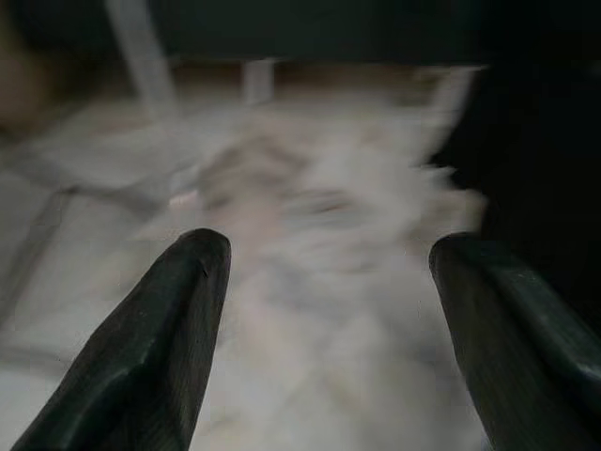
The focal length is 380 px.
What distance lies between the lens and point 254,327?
863mm

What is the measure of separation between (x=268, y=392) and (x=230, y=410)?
0.082 meters

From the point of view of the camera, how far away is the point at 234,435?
2.459 ft

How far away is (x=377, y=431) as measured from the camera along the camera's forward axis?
0.771 metres

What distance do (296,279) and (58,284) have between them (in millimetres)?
564

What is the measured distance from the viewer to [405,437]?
0.769 metres

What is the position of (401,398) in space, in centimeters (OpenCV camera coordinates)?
(20.5, 36.8, 80.1)

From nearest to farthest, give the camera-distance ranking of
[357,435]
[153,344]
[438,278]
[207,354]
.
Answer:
[153,344], [207,354], [438,278], [357,435]

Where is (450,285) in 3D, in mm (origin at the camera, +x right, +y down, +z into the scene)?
(35, 15, 91)

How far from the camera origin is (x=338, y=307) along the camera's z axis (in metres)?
0.898

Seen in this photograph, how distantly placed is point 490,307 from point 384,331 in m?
0.845

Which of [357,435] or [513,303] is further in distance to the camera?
[357,435]

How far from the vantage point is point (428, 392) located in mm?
810

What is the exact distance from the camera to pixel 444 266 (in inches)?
3.74

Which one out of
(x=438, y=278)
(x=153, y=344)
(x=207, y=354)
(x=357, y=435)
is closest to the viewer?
(x=153, y=344)

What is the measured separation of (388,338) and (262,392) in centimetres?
30.0

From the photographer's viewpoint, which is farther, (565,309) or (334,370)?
(334,370)

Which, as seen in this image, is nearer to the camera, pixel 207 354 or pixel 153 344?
pixel 153 344

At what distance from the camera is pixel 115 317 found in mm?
63

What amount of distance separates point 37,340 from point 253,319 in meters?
0.467

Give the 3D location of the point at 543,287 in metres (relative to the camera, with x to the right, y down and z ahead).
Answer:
(0.043, 0.011, 0.068)

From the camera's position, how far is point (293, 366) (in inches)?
32.27

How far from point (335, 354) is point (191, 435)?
0.807 metres
